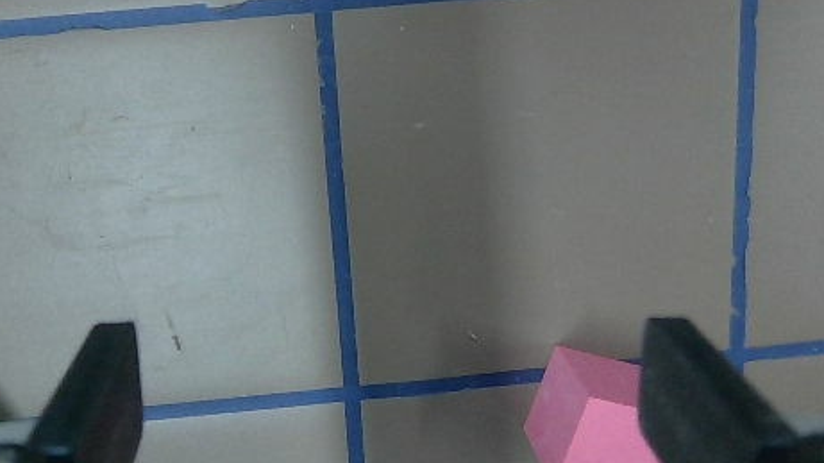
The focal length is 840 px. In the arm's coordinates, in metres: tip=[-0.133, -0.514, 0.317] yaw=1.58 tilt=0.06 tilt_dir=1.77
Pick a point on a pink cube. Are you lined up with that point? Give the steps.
Pink cube: pixel (583, 428)
Spot straight below the gripper: (330, 91)
Gap right in the image ≈ 0.133 m
Gap up in the image ≈ -0.182 m
Image right, in the arm's axes = (cos(yaw), sin(yaw)) = (cos(1.58), sin(1.58)) = (-0.009, 1.000)
Image up, in the arm's axes = (-sin(yaw), cos(yaw)) = (-1.000, -0.009)
Move = gap right × image right + gap up × image up = 0.133 × (-0.009, 1.000) + (-0.182) × (-1.000, -0.009) = (0.181, 0.135) m
Goal = tip + move = (-0.133, -0.514) + (0.181, 0.135) = (0.048, -0.379) m
Length of the move = √(0.181² + 0.135²) = 0.226 m
Lined up (within 0.02 m)? 0.226 ≥ 0.02, so no
